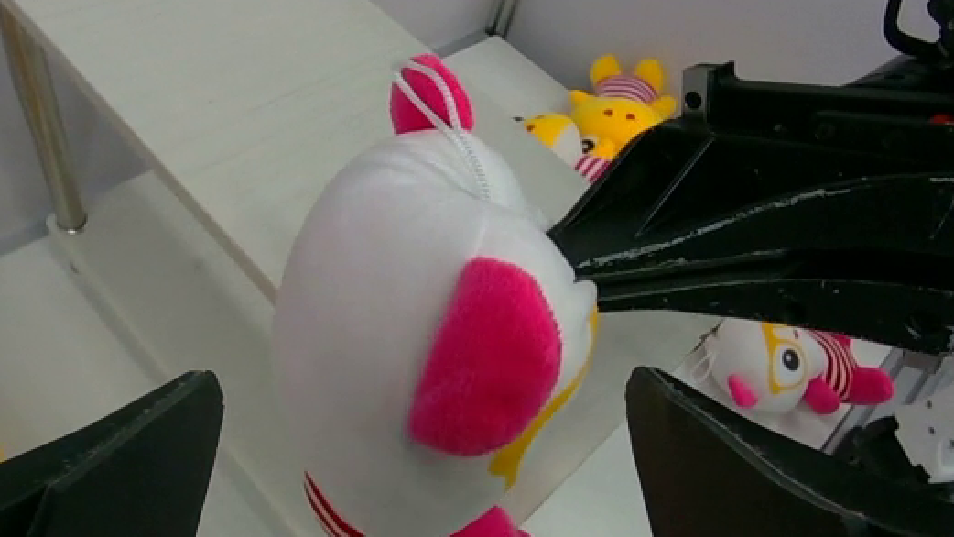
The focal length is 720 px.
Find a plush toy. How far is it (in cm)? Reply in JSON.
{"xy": [436, 323], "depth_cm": 15.5}
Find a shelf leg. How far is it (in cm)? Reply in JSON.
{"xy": [54, 171], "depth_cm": 61.5}
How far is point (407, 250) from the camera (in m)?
0.162
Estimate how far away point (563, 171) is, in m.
0.433
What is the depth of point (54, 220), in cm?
67.6
